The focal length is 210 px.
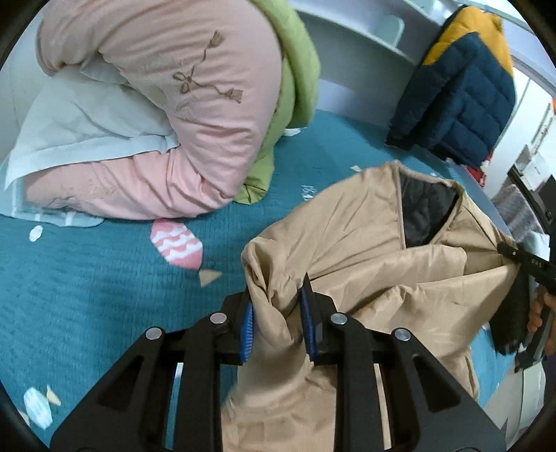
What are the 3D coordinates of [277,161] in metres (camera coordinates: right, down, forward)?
(0.001, -0.137, 0.442)

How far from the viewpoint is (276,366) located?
0.315 ft

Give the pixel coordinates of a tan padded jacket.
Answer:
(375,243)

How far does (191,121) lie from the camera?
0.183 meters

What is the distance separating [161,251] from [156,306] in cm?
7.5

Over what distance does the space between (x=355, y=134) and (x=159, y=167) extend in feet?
2.222

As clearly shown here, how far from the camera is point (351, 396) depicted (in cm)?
3.9

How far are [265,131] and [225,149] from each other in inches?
2.93

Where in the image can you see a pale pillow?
[80,118]

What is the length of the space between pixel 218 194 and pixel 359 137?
61.7 cm

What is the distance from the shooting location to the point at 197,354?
0.055 meters

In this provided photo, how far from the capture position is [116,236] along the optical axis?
239mm

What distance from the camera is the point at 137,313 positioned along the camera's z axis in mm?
192

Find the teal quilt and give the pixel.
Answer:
(87, 298)

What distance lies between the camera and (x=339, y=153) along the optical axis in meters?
0.546

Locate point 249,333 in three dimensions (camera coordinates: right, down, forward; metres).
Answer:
(-0.011, 0.045, 0.079)

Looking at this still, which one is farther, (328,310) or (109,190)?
(109,190)

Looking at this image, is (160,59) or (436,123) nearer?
(160,59)

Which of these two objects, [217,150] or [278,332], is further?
[217,150]

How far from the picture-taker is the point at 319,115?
2.325 feet
